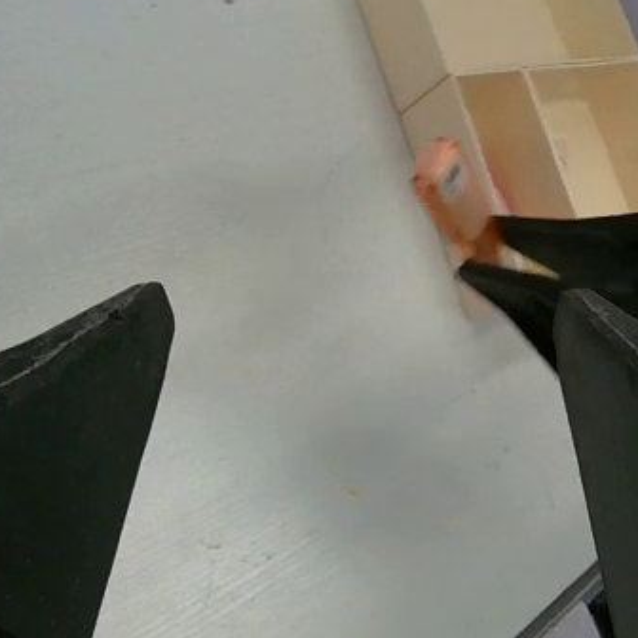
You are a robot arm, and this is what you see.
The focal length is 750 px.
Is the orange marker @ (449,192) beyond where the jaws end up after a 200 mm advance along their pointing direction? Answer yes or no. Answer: no
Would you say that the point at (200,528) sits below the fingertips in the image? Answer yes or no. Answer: yes
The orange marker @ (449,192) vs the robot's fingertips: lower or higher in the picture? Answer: higher
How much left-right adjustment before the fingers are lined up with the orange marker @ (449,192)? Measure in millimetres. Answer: 30 right
